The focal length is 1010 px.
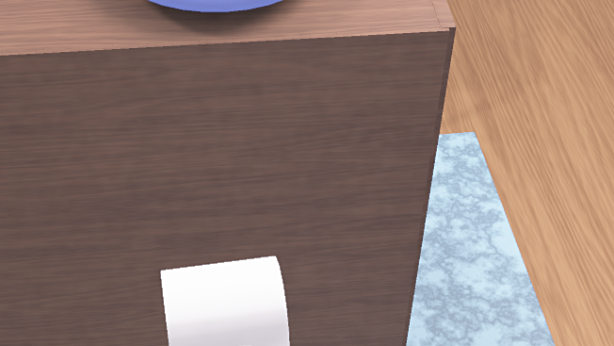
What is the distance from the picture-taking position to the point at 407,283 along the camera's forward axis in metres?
1.02

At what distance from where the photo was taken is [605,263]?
8.571ft

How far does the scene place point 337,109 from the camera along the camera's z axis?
84.4cm

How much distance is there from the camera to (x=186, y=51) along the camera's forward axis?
0.78m

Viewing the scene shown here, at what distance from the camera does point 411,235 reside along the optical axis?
97.1cm

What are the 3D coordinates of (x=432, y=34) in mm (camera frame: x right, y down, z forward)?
(99, -109, 798)

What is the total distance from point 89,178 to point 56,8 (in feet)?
0.49

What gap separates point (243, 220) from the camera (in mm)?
928

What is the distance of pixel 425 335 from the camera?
1.30 metres

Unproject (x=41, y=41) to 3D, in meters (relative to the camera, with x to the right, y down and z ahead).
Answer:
(-0.204, -0.101, 0.776)

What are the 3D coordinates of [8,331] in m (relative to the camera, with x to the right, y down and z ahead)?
(-0.296, 0.157, 1.004)

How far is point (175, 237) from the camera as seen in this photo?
93.3cm

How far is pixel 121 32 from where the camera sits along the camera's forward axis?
0.79m
